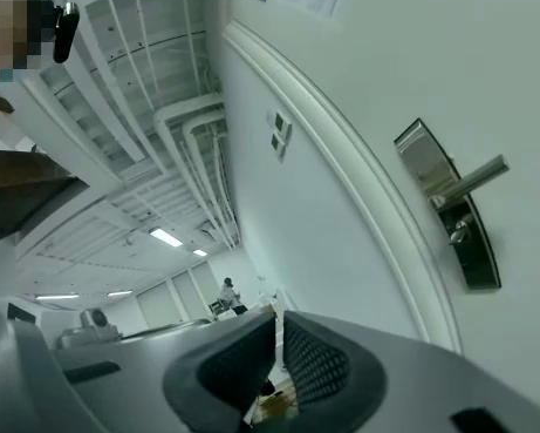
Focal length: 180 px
I need to know: is the spot at pixel (x=155, y=205) over 110 centimeters from the camera? Write 1 for yes and 0 for no.
Answer:
1
Depth to the spot at pixel (x=342, y=154), please. Tell me briefly.
Answer:
Maybe 42.2 centimeters.
The spot at pixel (x=359, y=232) or the spot at pixel (x=253, y=210), which one's closer? Answer in a sentence.
Answer:
The spot at pixel (x=359, y=232) is closest.
Which sits further from the lens, the spot at pixel (x=384, y=317) or the spot at pixel (x=170, y=190)? Answer in a sentence.
Answer:
That would be the spot at pixel (x=170, y=190).
What depth does the camera see the spot at pixel (x=410, y=140) at? Tell me briefly.
Answer:
Maybe 25.5 centimeters.
